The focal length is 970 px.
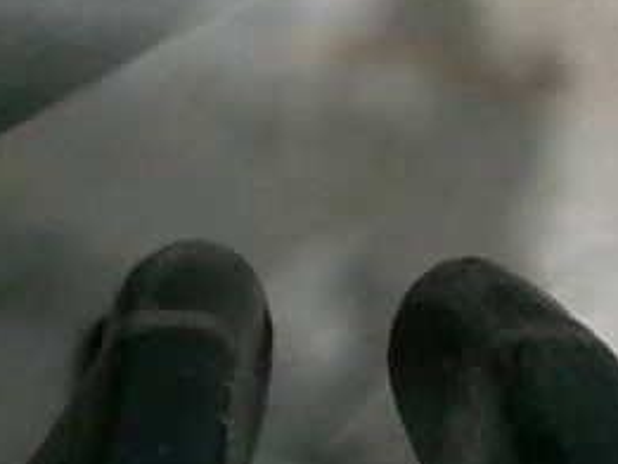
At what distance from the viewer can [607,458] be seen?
0.213ft

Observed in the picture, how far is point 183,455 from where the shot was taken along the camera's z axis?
62 mm

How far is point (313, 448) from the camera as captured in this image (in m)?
0.62

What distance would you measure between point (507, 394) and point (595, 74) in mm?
662

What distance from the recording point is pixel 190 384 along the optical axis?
0.07 meters

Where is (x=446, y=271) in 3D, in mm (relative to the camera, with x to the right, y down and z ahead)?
(13, 4, 95)

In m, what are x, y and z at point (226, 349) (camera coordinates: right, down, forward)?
(-0.006, 0.009, 0.072)

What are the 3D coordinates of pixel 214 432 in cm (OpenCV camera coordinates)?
(-0.6, 1.3, 6.4)

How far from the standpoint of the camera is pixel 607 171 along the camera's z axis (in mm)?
693

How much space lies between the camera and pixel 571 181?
68.8cm

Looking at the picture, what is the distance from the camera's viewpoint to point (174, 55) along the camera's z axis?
66.6 cm

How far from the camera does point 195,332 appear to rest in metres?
0.07

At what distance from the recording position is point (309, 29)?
658mm
